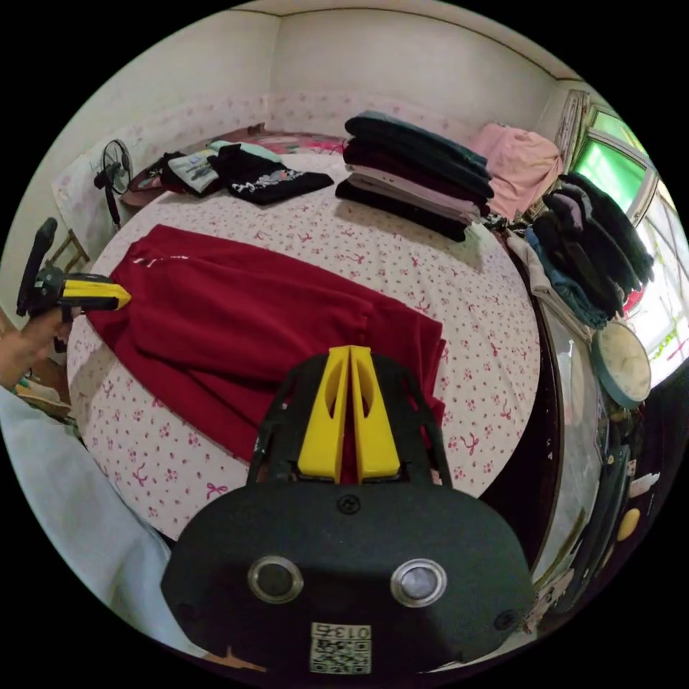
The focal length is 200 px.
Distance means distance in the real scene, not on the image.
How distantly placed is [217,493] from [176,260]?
314mm

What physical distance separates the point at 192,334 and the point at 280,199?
37.1cm

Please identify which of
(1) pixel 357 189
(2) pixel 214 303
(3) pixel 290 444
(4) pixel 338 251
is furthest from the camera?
(1) pixel 357 189

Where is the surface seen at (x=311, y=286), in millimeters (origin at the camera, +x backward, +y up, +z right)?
(-234, 77, -42)

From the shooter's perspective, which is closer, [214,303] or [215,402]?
[215,402]

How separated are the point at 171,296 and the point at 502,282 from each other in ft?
2.04

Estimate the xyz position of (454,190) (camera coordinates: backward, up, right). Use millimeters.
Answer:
(-293, 321, 219)

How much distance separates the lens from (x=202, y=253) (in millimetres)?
256

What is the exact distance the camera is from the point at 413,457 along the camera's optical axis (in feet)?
0.20

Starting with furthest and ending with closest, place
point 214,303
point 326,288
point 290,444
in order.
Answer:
point 326,288, point 214,303, point 290,444

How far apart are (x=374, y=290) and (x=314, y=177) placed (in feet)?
1.35

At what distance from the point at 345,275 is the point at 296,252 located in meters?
0.09

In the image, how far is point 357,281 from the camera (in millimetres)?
281

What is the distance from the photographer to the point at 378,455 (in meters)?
0.06

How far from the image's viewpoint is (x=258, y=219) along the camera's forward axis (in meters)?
0.33

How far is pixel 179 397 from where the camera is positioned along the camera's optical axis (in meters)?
0.17

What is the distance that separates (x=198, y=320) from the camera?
0.658 feet

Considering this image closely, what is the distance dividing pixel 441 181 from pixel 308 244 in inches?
11.73

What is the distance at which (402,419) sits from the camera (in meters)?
0.07

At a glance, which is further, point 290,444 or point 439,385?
point 439,385

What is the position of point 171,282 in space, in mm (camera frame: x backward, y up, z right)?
(-205, 93, -240)

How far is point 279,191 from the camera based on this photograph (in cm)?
36.5

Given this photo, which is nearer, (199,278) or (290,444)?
(290,444)
